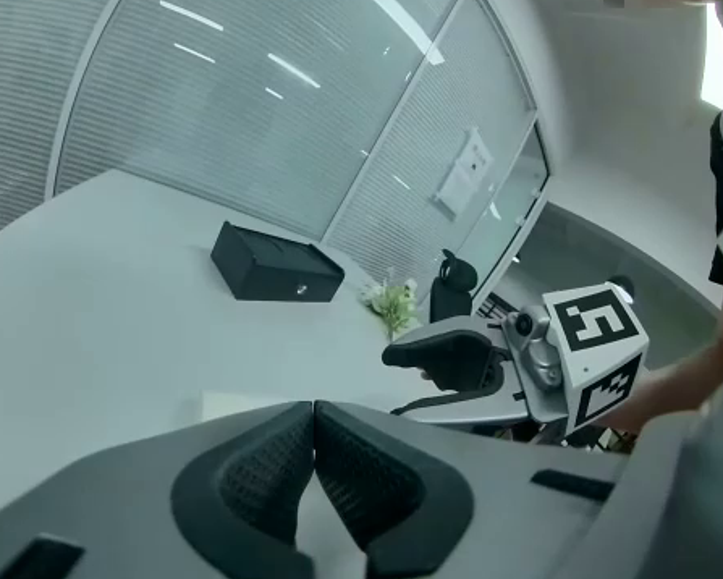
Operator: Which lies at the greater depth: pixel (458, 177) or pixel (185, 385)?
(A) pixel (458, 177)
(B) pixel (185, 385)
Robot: A
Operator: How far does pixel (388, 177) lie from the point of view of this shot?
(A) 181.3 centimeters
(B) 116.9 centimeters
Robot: B
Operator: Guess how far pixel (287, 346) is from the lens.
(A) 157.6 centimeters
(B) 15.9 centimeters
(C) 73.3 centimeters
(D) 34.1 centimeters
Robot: D
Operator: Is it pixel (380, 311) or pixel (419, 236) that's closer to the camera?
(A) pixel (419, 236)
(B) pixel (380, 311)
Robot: B
